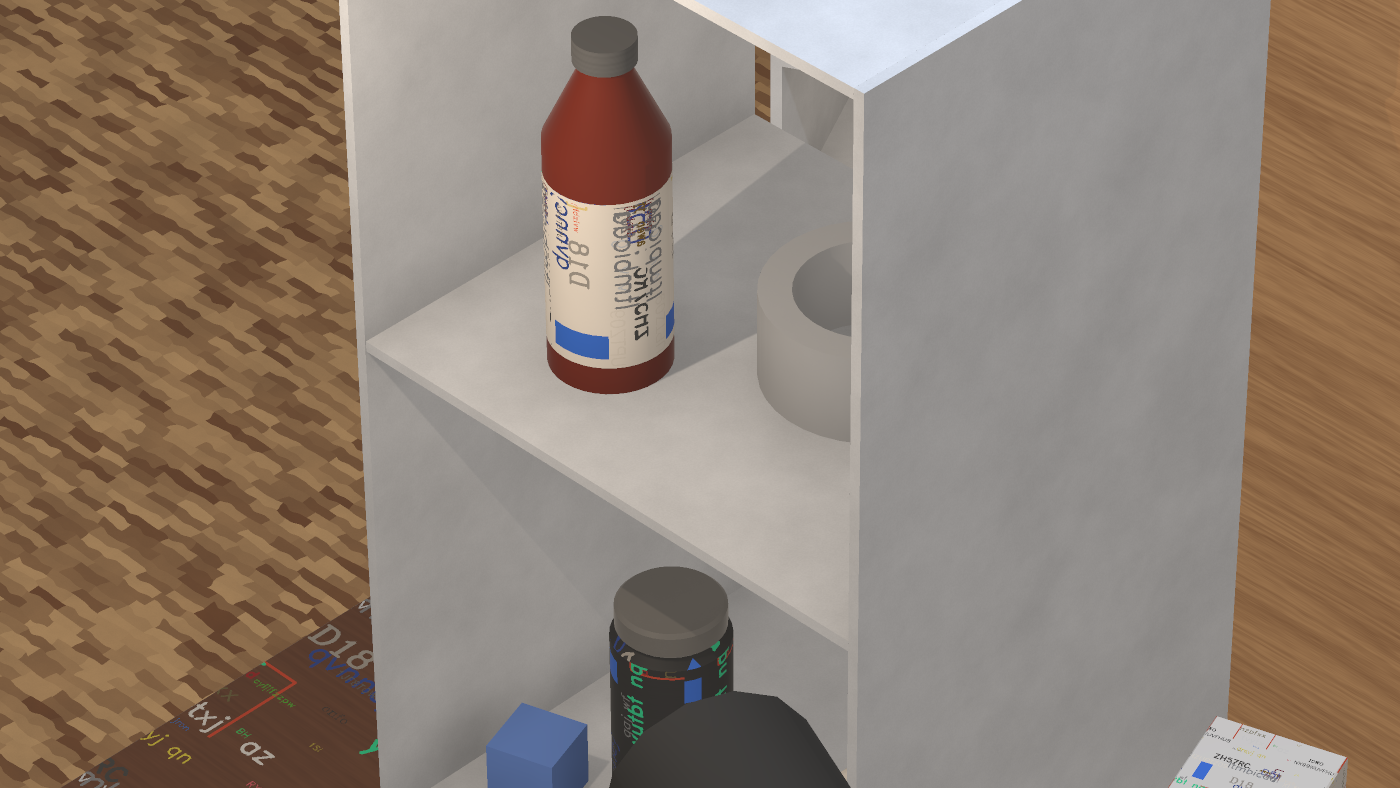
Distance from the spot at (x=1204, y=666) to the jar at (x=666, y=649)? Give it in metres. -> ~0.26 m
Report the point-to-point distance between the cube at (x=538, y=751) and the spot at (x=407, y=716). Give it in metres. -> I get 0.07 m.
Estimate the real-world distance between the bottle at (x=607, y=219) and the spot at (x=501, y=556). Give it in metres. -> Approximately 0.30 m.
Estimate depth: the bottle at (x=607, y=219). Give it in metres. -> 2.72 m from the camera.
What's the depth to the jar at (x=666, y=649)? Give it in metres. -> About 2.90 m.
